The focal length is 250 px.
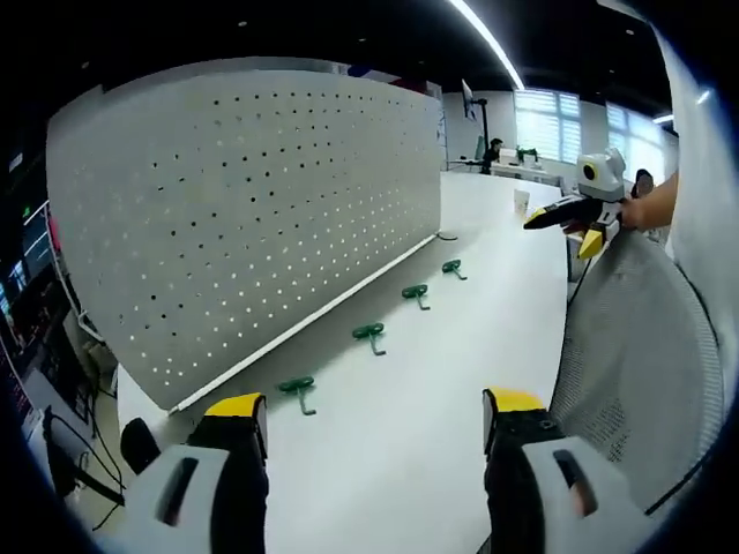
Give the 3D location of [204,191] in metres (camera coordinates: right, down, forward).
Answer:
(-0.180, -0.097, 0.203)

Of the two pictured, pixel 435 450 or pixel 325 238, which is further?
pixel 325 238

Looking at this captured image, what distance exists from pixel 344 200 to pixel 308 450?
0.34m

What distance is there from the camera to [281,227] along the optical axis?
294 millimetres

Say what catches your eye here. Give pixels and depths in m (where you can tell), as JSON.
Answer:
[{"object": "long strip light", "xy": [490, 39]}, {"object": "white table", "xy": [463, 347], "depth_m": 0.298}]

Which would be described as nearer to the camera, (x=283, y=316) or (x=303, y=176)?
(x=303, y=176)

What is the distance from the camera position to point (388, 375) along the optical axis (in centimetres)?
27.6

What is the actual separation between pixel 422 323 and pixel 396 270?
16.7 cm

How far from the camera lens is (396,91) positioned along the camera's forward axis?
0.36 meters

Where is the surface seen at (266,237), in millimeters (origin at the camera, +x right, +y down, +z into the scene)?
(-133, -55, 281)

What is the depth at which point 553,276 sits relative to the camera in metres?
0.41

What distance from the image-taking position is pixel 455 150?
15.308 ft

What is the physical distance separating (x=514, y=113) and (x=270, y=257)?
20.275 feet

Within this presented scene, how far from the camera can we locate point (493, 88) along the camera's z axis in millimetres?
3722

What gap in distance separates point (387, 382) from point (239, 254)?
0.23 m

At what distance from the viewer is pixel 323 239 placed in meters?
0.35

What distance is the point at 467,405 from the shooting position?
0.23m
